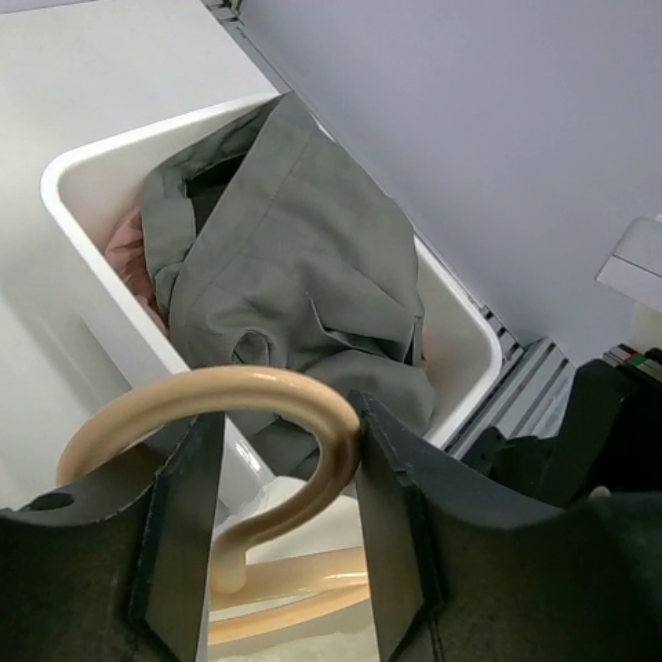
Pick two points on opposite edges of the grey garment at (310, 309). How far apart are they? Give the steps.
Actual size ≈ 28.2 cm
Endpoints: (187, 148), (382, 402)
Size in the image = √((382 - 187)² + (402 - 148)²) = 320 px
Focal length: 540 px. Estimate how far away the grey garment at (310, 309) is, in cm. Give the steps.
Depth = focal length · actual size / size in the image = 540 · 28.2 / 320 = 47.6 cm
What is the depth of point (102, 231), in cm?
46.2
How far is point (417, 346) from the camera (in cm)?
49.7
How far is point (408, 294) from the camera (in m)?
0.438
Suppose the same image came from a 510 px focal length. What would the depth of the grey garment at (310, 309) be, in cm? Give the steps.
Depth = focal length · actual size / size in the image = 510 · 28.2 / 320 = 44.9 cm
